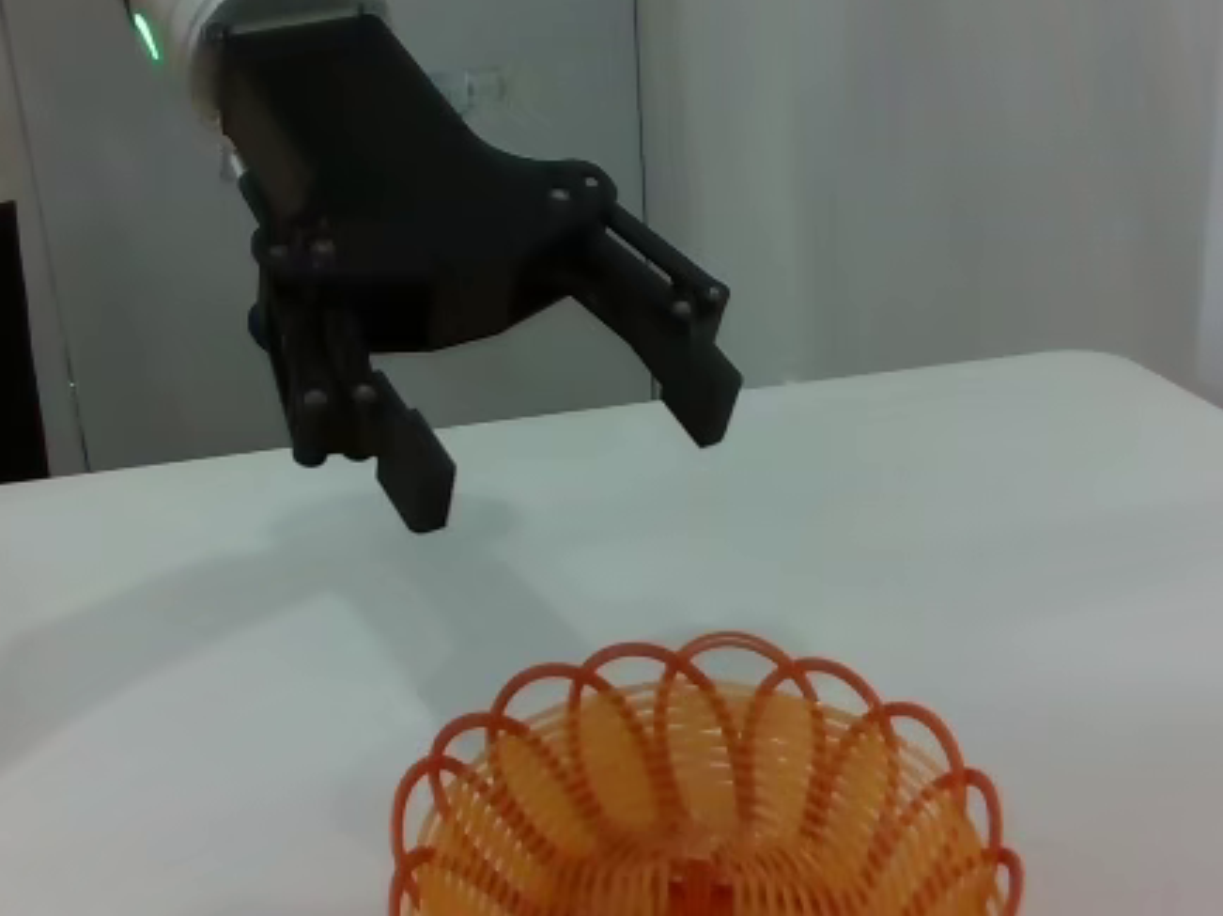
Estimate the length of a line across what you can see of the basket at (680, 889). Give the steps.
True size ≈ 16.4 cm
Edges: (395, 868), (1018, 868)
Size in the image = 1018 - 395 = 623 px
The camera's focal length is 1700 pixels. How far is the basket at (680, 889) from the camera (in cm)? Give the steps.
Depth = focal length · true size / size in the image = 1700 · 16.4 / 623 = 44.8 cm
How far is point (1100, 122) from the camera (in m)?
0.89
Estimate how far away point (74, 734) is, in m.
0.55
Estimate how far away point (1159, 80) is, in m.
0.83
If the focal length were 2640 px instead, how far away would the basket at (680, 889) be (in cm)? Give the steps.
Depth = focal length · true size / size in the image = 2640 · 16.4 / 623 = 69.5 cm
